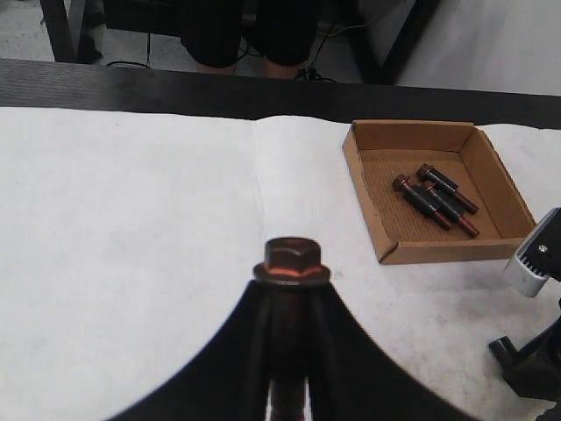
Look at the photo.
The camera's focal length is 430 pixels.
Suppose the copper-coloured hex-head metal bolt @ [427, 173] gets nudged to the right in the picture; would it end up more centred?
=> No.
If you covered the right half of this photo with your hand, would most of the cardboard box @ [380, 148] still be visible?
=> No.
